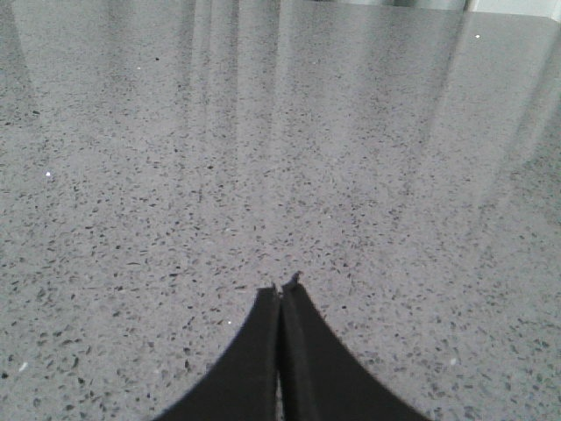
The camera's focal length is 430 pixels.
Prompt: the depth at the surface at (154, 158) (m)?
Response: 0.247 meters.

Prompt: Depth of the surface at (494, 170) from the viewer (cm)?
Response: 26.7 centimeters.

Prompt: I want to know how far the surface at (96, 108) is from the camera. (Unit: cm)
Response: 29.0 centimeters.

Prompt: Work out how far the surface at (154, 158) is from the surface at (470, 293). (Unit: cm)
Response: 17.8 centimeters.

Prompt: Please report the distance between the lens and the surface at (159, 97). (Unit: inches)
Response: 12.2 inches.

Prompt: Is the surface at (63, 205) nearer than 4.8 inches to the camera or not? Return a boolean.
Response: False

